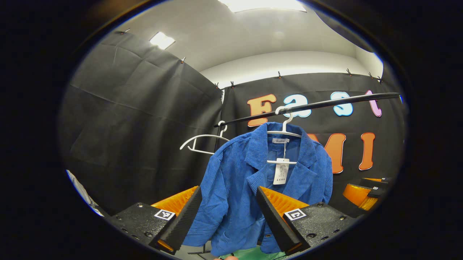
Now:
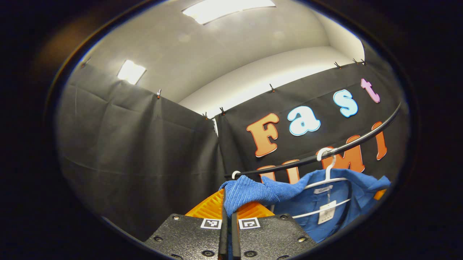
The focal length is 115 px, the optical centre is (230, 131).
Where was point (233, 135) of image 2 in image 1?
[235, 105]
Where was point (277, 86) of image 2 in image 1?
[285, 75]
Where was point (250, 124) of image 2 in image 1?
[251, 99]
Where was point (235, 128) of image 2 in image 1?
[238, 99]
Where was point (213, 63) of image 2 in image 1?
[239, 44]
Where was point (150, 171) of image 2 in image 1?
[158, 112]
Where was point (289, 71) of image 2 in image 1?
[306, 67]
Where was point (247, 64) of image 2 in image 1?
[271, 52]
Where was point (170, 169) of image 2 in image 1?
[174, 116]
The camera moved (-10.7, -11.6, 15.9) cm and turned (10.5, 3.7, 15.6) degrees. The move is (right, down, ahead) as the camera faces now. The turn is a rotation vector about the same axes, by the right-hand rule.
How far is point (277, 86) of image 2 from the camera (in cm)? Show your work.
Match in image 1: (285, 75)
Lens distortion: too large to triangulate
Depth by eye ≈ 90.3 cm
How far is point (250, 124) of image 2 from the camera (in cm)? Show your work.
Match in image 1: (251, 99)
Lens distortion: too large to triangulate
Depth by eye ≈ 94.1 cm
